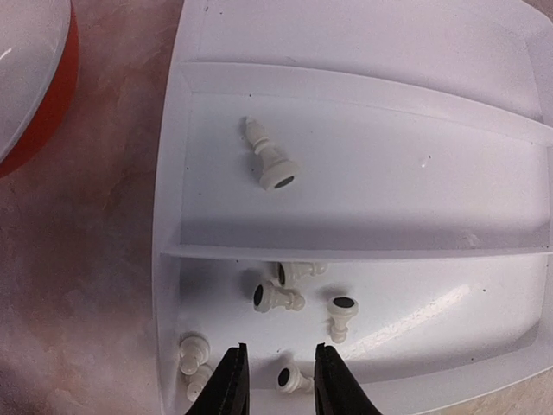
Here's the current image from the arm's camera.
> Estimate how far the surface at (206, 209) lies from the surface at (487, 178) in the physical scene. Use mm. No need to be exact.
172
> What distance separates the surface at (365, 218) from the camera in mm? No need to be exact.
155
> Distance, the surface at (243, 223) to the surface at (416, 92) in mm? No need to be exact.
124
> Find the depth of the surface at (243, 223). Use mm. No need to be exact.
148
